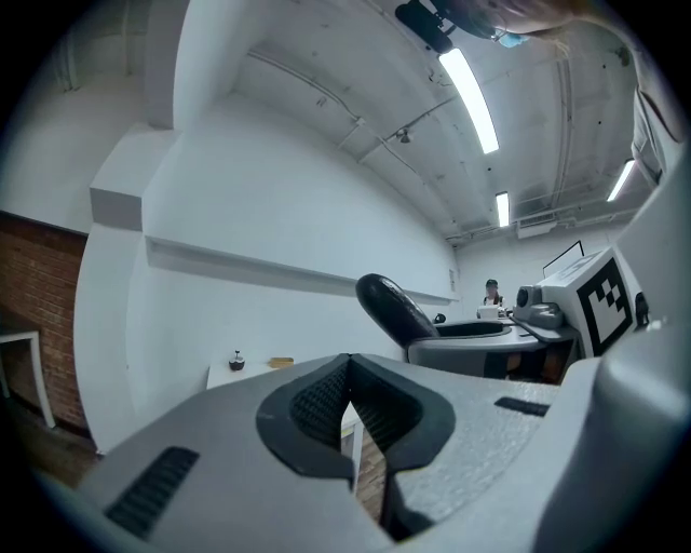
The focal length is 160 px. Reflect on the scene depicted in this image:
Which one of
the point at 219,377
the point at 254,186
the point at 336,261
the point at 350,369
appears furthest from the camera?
the point at 336,261

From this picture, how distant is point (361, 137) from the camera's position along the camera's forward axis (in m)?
1.781

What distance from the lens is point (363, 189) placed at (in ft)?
6.685

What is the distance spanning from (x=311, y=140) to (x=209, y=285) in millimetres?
1853

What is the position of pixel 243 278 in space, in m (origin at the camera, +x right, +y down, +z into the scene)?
(-0.787, 0.036, 1.116)

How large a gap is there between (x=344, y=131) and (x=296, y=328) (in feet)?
7.725

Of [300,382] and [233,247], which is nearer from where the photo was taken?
[300,382]

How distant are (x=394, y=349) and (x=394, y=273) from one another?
1061mm

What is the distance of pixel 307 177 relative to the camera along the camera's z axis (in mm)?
1470

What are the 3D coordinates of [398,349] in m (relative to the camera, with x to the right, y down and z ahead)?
(0.747, 1.102, 2.180)

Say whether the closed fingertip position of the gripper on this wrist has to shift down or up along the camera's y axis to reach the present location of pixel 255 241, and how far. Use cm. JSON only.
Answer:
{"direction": "up", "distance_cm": 28.5}

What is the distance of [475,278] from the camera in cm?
401.5

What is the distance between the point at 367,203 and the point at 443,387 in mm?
2214

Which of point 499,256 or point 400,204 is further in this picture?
point 499,256

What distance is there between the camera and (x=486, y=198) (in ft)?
8.927

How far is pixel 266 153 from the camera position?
1.207 m

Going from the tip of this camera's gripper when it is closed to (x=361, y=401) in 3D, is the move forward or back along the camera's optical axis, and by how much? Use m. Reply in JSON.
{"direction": "back", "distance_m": 0.025}

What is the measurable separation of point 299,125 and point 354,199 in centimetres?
114.4

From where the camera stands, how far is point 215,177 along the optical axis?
0.913 metres

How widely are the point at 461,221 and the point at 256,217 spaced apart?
454.5cm

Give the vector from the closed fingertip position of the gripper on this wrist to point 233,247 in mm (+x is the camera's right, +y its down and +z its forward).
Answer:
(-778, -227, 861)

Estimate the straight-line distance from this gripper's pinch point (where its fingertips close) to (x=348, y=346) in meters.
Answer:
1.678

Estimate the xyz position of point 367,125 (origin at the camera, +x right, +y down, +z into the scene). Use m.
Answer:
(0.241, -1.760, 1.542)

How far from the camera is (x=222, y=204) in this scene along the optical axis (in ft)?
3.104

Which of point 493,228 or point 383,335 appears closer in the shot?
point 383,335

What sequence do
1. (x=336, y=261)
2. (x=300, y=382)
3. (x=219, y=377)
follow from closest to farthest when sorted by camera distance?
(x=300, y=382)
(x=219, y=377)
(x=336, y=261)

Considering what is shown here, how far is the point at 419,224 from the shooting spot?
306.3 centimetres
